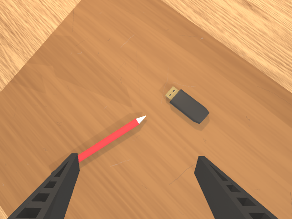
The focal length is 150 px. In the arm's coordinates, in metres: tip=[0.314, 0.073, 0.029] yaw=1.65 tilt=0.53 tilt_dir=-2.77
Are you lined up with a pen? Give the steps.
Pen: at (110, 138)
Going straight down, the gripper lands at: (142, 149)
Error right in the image ≈ -0.038 m
Error up in the image ≈ 0.012 m
Image right, in the arm's axes = (cos(yaw), sin(yaw)) = (cos(1.65), sin(1.65)) = (-0.079, 0.997)
Image up, in the arm's axes = (-sin(yaw), cos(yaw)) = (-0.997, -0.079)
Move = error right · image right + error up · image up = -0.038 · (-0.079, 0.997) + 0.012 · (-0.997, -0.079) = (-0.009, -0.039) m
New position = tip + move = (0.314, 0.073) + (-0.009, -0.039) = (0.305, 0.034) m
Distance to move = √((-0.009)² + (-0.039)²) = 0.040 m
Lined up (within 0.02 m)? 0.040 ≥ 0.02, so no
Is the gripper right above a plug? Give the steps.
Plug: at (187, 105)
Going straight down, the gripper lands at: (142, 149)
Error right in the image ≈ 0.049 m
Error up in the image ≈ 0.052 m
Image right, in the arm's axes = (cos(yaw), sin(yaw)) = (cos(1.65), sin(1.65)) = (-0.079, 0.997)
Image up, in the arm's axes = (-sin(yaw), cos(yaw)) = (-0.997, -0.079)
Move = error right · image right + error up · image up = 0.049 · (-0.079, 0.997) + 0.052 · (-0.997, -0.079) = (-0.056, 0.045) m
New position = tip + move = (0.314, 0.073) + (-0.056, 0.045) = (0.258, 0.118) m
Distance to move = √((-0.056)² + 0.045²) = 0.072 m
Lined up (within 0.02 m)? 0.072 ≥ 0.02, so no
